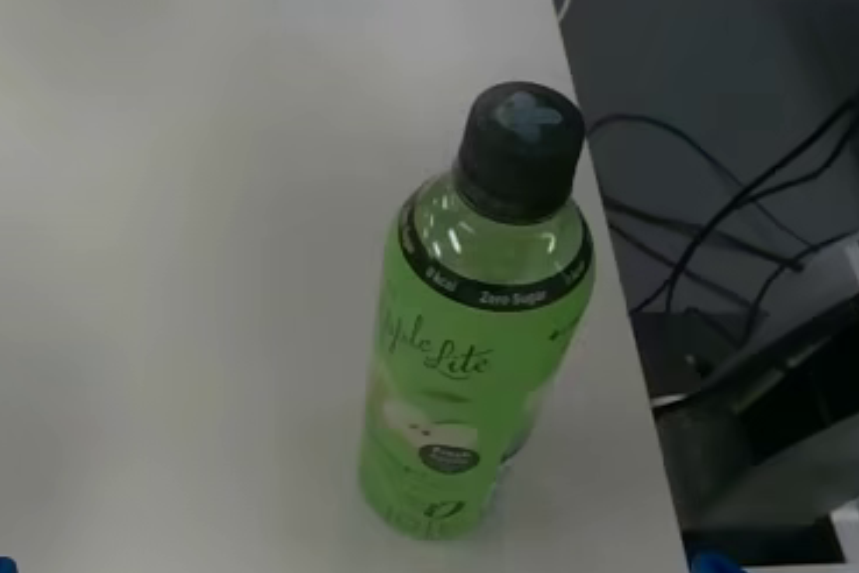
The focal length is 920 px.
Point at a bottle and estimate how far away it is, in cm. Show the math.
Pixel: (480, 287)
Endpoints: (385, 269), (564, 349)
Span in pixels = √((564 - 385)² + (349 - 269)²) = 196 px
Actual span ≈ 5.8 cm
Depth = focal length · actual span / span in pixels = 920 · 5.8 / 196 = 27.2 cm
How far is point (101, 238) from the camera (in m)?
0.467
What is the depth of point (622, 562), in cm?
38.4
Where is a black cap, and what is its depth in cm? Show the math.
Pixel: (515, 154)
Endpoints: (502, 219), (538, 83)
Span in pixels = √((538 - 502)² + (219 - 83)²) = 141 px
Actual span ≈ 3.6 cm
Depth = focal length · actual span / span in pixels = 920 · 3.6 / 141 = 23.5 cm
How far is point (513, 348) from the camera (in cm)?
26.1
